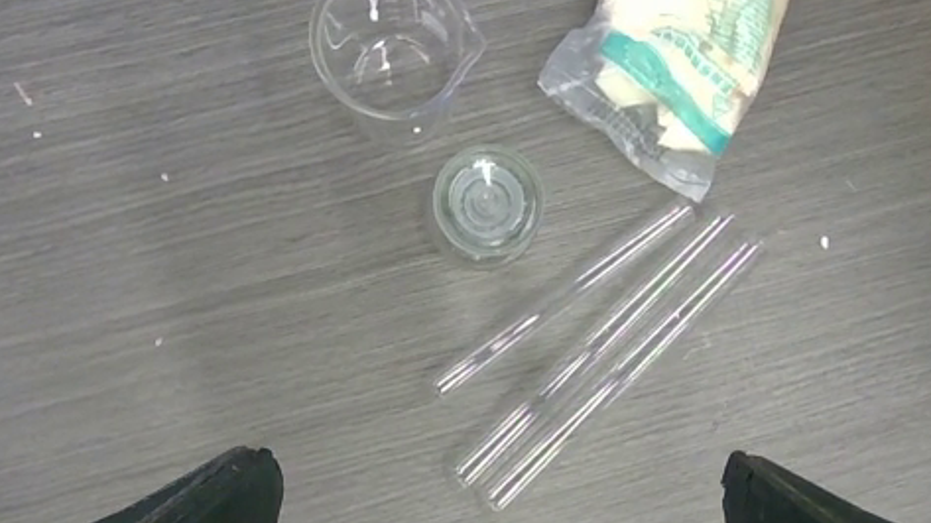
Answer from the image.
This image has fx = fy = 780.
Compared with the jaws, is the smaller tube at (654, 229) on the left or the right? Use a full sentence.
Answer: The lateral correction needed for the smaller tube at (654, 229) is to the right.
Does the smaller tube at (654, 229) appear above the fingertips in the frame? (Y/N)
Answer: Y.
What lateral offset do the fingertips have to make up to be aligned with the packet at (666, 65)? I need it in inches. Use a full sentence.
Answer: Lining my fingers up with the packet at (666, 65) takes a sideways move of 3 inches to the right.
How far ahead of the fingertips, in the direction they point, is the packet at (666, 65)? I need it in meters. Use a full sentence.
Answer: The fingertips would come level with the packet at (666, 65) after a forward move of 0.23 meters.
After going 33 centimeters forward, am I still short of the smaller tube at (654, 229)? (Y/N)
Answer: N
